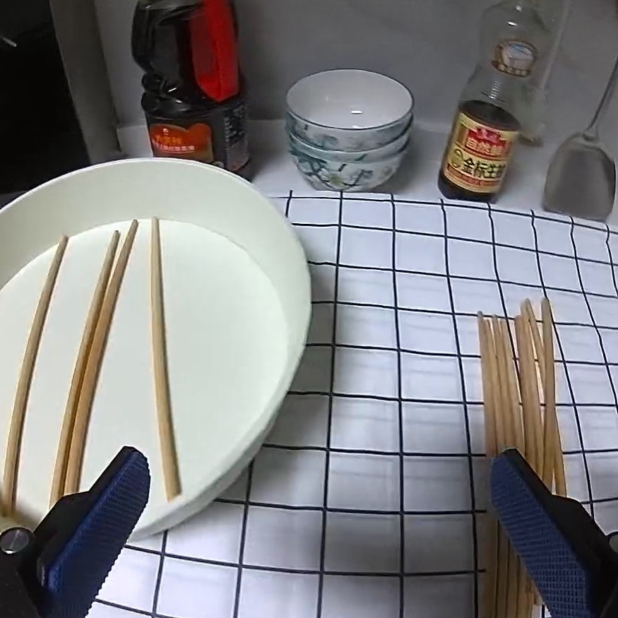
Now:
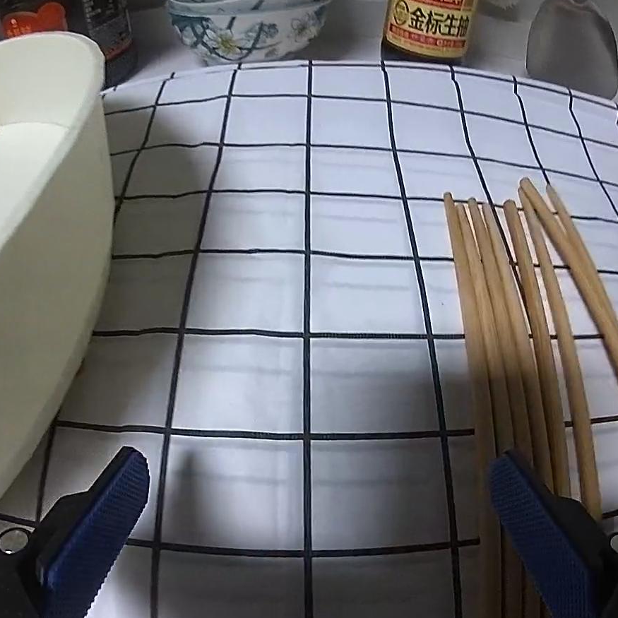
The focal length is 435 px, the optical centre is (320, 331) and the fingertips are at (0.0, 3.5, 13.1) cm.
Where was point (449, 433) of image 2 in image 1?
[472, 457]
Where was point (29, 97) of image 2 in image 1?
[191, 205]
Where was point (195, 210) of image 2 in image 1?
[328, 315]
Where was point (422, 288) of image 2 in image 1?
[461, 374]
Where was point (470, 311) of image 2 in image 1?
[487, 389]
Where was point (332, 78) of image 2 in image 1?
[407, 213]
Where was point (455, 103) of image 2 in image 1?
[489, 237]
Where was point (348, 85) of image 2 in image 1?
[419, 220]
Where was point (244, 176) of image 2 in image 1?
[354, 292]
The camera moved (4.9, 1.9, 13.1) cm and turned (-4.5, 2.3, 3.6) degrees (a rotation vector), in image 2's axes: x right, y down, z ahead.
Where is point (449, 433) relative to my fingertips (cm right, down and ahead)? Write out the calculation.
Match in image 1: (472, 457)
Lens distortion: too large to triangulate
Depth by eye ≈ 14.4 cm
Right of the camera ≈ 4.5 cm
Down from the camera ≈ 3.6 cm
From the fingertips = (right, down, depth) - fingertips = (4.5, 3.6, 14.4) - (0.0, 3.5, 13.1) = (4.5, 0.1, 1.3) cm
Between the fingers? maybe
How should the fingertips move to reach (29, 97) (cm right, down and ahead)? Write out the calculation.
Match in image 1: (191, 205)
Lens distortion: too large to triangulate
Depth by eye ≈ 18.4 cm
Right of the camera ≈ -17.0 cm
Down from the camera ≈ -13.7 cm
From the fingertips = (right, down, depth) - fingertips = (-17.0, -13.7, 18.4) - (0.0, 3.5, 13.1) = (-17.0, -17.2, 5.3) cm
Between the fingers? no
